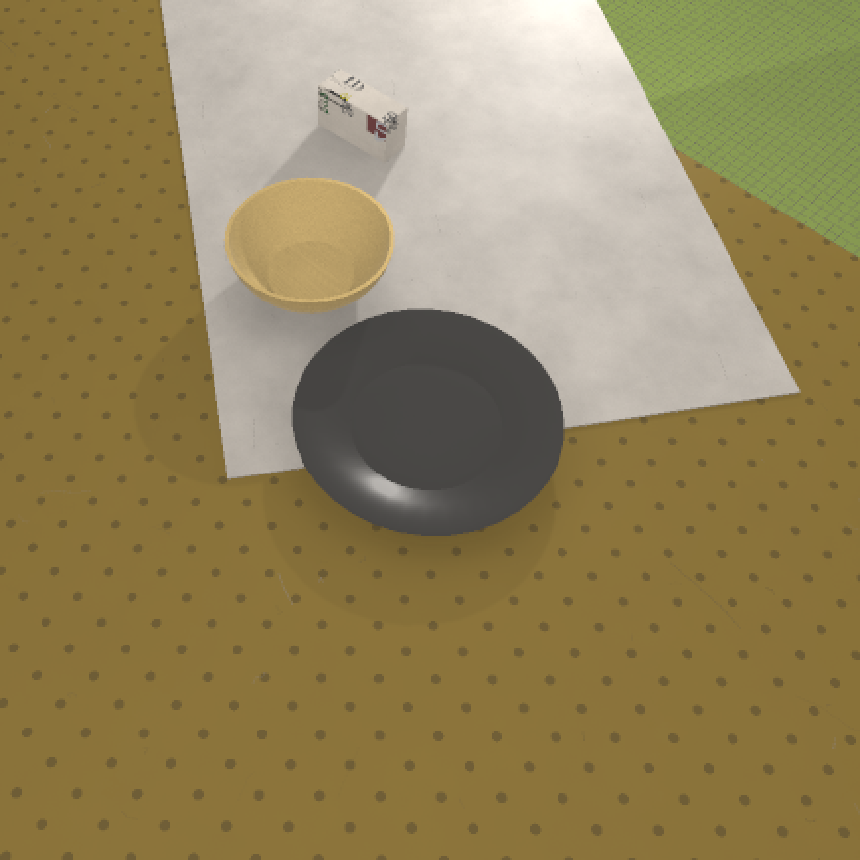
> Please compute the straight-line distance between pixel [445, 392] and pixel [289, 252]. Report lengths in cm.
About 17.2 centimeters.
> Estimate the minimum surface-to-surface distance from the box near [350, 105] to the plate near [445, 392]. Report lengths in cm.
About 16.8 centimeters.
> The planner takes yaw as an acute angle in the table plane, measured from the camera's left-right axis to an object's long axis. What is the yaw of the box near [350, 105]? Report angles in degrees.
About 38°.
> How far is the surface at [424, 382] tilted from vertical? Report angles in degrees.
About 90°.
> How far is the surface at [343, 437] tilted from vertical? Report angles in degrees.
About 68°.
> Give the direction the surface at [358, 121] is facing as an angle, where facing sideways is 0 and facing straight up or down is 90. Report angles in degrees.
About 1°.
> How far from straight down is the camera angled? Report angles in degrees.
About 34°.
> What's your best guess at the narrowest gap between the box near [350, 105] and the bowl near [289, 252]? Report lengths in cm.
About 7.5 centimeters.
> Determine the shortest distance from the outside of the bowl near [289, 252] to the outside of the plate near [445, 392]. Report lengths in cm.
About 1.5 centimeters.
